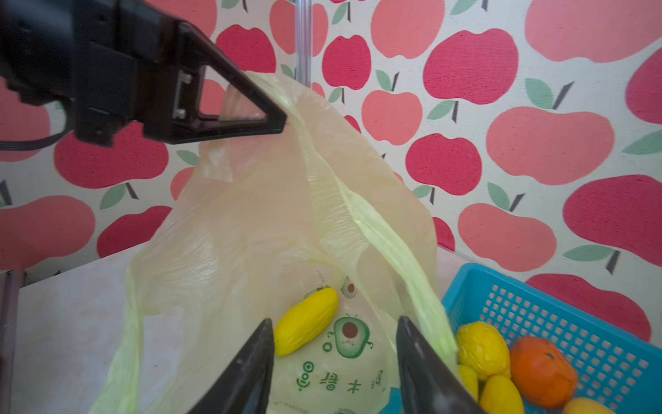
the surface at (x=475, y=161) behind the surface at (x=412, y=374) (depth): 0.46 metres
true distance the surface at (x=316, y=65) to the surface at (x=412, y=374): 0.84 metres
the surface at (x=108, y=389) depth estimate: 0.15 metres
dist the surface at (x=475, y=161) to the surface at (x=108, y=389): 0.64 metres
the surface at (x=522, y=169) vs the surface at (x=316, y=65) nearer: the surface at (x=522, y=169)
